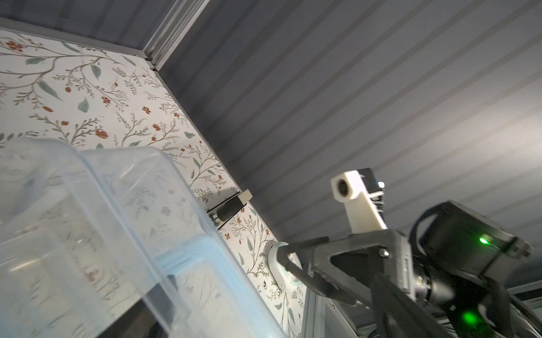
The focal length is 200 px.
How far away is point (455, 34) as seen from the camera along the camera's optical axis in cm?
38.4

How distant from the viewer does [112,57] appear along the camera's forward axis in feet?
1.38

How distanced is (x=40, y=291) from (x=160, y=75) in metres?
0.54

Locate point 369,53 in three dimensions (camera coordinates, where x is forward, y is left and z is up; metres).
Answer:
(0.432, -0.212, 0.232)

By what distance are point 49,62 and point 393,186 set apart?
69.8 centimetres

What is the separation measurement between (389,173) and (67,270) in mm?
587

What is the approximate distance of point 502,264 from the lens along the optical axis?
0.19 meters

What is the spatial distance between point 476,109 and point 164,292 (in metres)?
0.59

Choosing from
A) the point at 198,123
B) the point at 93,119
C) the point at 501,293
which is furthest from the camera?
the point at 198,123

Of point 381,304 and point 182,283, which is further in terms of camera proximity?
point 182,283

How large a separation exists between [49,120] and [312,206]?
540 millimetres

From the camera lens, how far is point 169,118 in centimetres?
46.4

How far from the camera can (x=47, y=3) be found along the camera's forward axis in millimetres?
336

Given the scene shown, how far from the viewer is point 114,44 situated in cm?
46.2

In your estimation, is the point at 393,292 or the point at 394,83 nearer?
the point at 393,292

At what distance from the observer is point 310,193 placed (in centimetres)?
56.7

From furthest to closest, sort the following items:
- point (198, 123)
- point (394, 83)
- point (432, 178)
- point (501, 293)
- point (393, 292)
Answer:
point (198, 123) > point (432, 178) > point (394, 83) > point (501, 293) > point (393, 292)

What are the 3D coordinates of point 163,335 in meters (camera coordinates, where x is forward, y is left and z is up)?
(0.083, 0.044, -0.064)

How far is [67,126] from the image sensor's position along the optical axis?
0.29 metres

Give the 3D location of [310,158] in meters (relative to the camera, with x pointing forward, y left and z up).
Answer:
(0.536, -0.106, 0.025)

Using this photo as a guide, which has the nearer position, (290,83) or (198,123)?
(290,83)

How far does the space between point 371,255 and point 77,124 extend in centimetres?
41.8

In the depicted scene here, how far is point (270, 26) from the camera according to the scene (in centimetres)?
47.1
